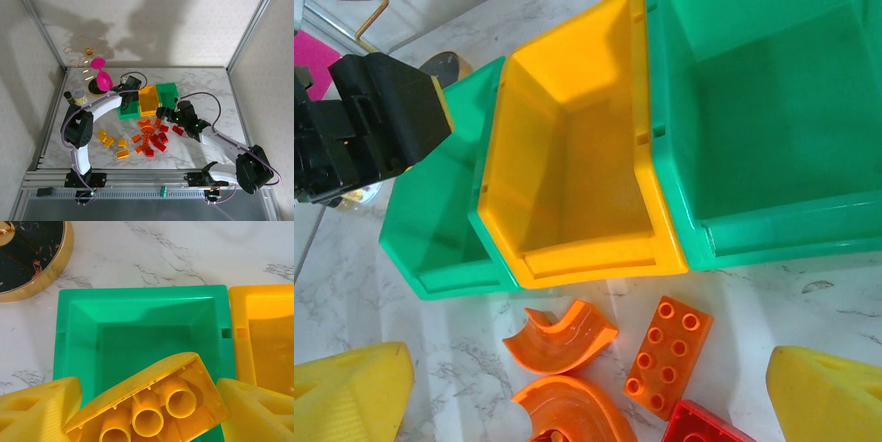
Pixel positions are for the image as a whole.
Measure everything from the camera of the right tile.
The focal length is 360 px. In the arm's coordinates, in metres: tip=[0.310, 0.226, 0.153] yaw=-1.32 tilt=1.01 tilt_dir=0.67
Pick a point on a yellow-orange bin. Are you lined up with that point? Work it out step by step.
Yellow-orange bin: pixel (569, 147)
Where the gripper would land if lowered vertically: (726, 383)
Offset right in the picture ≈ -0.102 m
Offset up in the picture ≈ 0.191 m
Picture right, in the arm's axes = (cos(yaw), sin(yaw)) = (cos(-1.32), sin(-1.32)) = (0.248, -0.969)
Picture up, in the arm's axes = (-sin(yaw), cos(yaw)) = (0.969, 0.248)
Move = offset right × picture right + offset up × picture up = -0.102 × (0.248, -0.969) + 0.191 × (0.969, 0.248) = (0.160, 0.146) m
Target = tip + move = (0.310, 0.226) + (0.160, 0.146) = (0.470, 0.372) m
Length of the move = √(0.160² + 0.146²) = 0.217 m
Lined up (within 0.02 m)? 0.217 ≥ 0.02, so no
